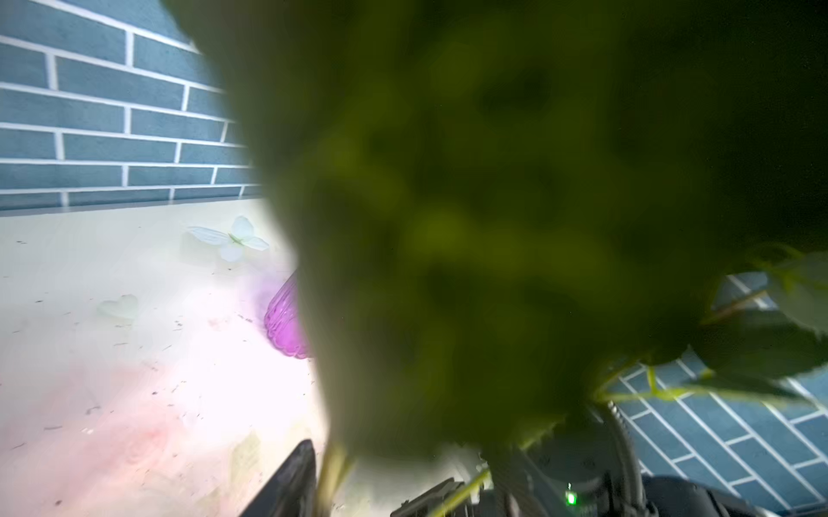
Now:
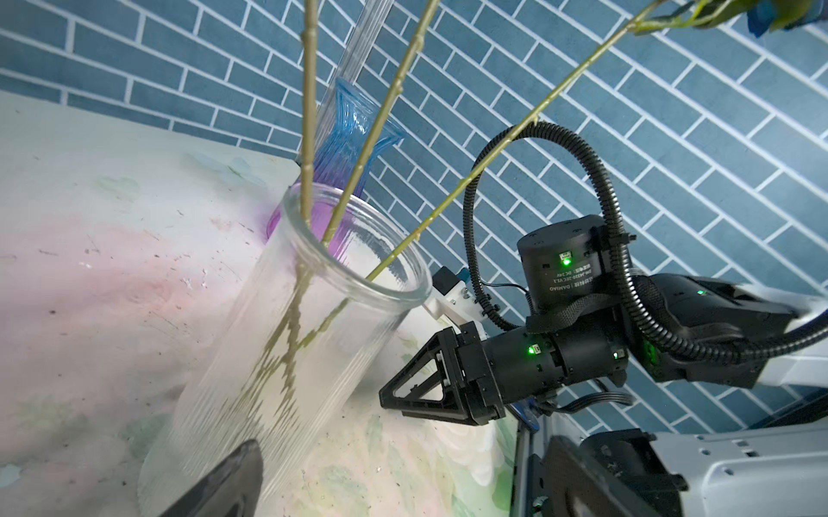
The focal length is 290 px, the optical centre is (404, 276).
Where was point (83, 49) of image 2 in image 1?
[74, 154]
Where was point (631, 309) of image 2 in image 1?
moved
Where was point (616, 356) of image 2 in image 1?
moved
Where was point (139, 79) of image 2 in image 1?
[134, 163]
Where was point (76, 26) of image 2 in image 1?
[64, 136]
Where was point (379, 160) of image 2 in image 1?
hidden
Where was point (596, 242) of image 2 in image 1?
moved
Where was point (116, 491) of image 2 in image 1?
out of view
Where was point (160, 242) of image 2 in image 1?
[157, 373]
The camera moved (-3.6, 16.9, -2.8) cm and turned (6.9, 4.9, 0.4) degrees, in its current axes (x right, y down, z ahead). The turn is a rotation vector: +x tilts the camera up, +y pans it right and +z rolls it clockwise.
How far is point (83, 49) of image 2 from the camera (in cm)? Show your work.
Match in image 1: (74, 154)
Lens distortion: small, but non-square pixels can throw off triangulation
Estimated depth ≈ 36.6 cm
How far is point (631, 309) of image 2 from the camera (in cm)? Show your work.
Match in image 1: it moved, so can't triangulate
Estimated depth ≈ 19.9 cm
